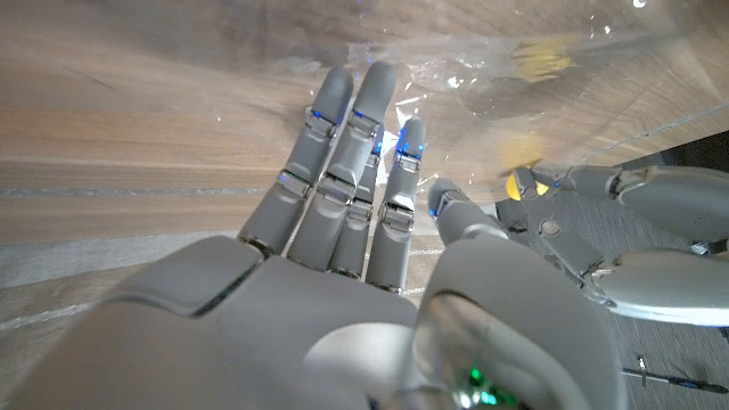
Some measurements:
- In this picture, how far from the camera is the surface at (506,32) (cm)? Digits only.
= 15.6
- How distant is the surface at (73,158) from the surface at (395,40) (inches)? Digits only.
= 10.6
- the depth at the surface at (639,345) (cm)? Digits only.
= 237.4
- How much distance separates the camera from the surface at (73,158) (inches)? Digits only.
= 8.2
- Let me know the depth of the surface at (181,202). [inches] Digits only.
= 13.7
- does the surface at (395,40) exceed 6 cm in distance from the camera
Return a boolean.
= True
